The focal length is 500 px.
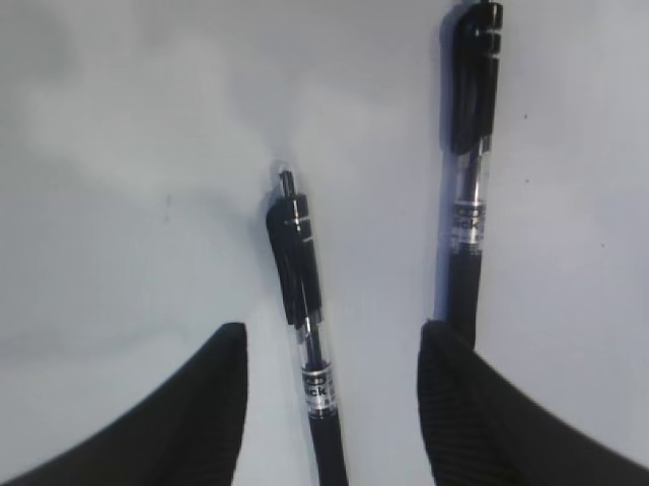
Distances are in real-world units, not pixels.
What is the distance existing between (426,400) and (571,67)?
13.5cm

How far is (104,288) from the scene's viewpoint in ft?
0.611

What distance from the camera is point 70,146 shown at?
17.6cm

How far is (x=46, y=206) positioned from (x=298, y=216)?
0.296 feet

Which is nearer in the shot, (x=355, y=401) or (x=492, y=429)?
(x=492, y=429)

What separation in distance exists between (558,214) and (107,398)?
18.6 cm

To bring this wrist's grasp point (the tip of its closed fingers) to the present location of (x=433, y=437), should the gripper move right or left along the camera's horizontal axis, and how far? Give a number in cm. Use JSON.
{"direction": "right", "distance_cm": 2.1}

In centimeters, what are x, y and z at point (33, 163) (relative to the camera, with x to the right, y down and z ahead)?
(-10.2, -2.2, 17.7)

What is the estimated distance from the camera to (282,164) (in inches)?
7.13

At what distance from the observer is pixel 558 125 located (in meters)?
0.184

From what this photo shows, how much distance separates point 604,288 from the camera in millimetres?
197

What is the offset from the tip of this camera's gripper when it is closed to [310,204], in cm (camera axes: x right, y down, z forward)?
(-0.8, -4.0, 6.4)

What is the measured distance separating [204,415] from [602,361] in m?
0.179

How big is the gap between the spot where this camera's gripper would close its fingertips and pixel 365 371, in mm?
83

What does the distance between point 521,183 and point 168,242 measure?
0.436ft

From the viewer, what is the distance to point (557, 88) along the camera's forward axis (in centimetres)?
18.2

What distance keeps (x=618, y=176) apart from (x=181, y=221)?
6.44 inches

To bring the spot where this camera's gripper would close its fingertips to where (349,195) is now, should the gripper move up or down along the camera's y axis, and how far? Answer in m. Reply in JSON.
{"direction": "up", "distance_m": 0.043}

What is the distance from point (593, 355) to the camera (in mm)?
202

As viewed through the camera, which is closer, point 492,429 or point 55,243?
point 492,429

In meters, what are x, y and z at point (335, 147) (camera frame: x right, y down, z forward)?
(0.004, -0.029, 0.181)

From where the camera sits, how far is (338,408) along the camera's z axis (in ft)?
0.658

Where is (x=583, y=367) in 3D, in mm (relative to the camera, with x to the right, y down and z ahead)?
(104, 57, 203)

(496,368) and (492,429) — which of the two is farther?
(496,368)

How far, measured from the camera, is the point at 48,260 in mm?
183
